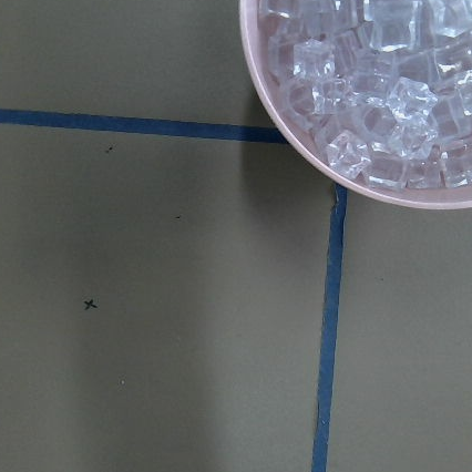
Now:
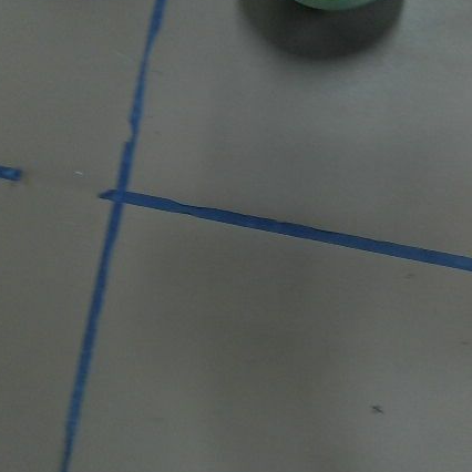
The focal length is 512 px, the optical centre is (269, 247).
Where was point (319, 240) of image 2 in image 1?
[3, 121]
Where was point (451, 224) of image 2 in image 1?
[148, 85]
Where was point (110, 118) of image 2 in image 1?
out of view
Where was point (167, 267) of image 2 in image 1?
out of view
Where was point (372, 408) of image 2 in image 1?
[88, 302]
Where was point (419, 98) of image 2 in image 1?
out of view
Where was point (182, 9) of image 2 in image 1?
out of view
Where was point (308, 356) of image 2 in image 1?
[9, 255]
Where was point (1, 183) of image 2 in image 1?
out of view
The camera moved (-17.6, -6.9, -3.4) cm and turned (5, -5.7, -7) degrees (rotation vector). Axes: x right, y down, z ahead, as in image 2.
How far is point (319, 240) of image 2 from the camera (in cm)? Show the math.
Same point in image 1: (3, 121)
Lens distortion: small
Without the rotation = (3, 121) rotated by (-5, 5.7, 7) degrees = (82, 145)
Shift in x = 82 − 319 = -237 px
Pixels from centre = 82 − 269 = -187 px
Depth = (focal length × move right − pixels from centre × move ahead) ÷ shift = (512 × (-17.6) − (-187) × (-3.4)) ÷ (-237) = (-9011.2 − 635.8) ÷ (-237) = -9647 ÷ (-237) = 40.7 cm
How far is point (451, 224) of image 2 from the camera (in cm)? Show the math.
Same point in image 1: (148, 85)
Lens distortion: small
Without the rotation = (148, 85) rotated by (-5, 5.7, 7) degrees = (220, 125)
Shift in x = 220 − 451 = -231 px
Pixels from centre = 220 − 269 = -49 px
Depth = (focal length × move right − pixels from centre × move ahead) ÷ shift = (512 × (-17.6) − (-49) × (-3.4)) ÷ (-231) = (-9011.2 − 166.6) ÷ (-231) = -9177.8 ÷ (-231) = 39.7 cm
